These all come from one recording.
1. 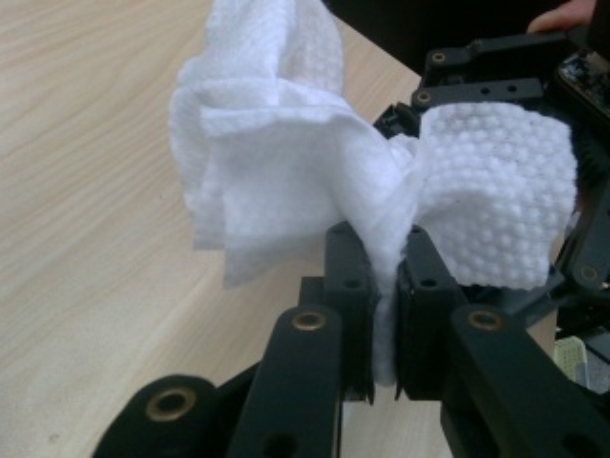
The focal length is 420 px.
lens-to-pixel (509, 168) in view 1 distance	0.099m.
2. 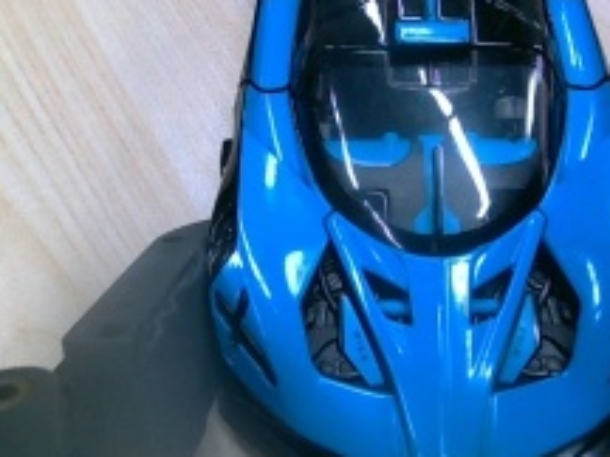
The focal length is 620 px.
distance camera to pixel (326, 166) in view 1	0.099m.
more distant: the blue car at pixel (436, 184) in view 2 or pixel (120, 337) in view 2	The blue car at pixel (436, 184) in view 2.
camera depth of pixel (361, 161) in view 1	0.095m.
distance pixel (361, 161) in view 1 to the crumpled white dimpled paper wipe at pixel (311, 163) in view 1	0.012m.
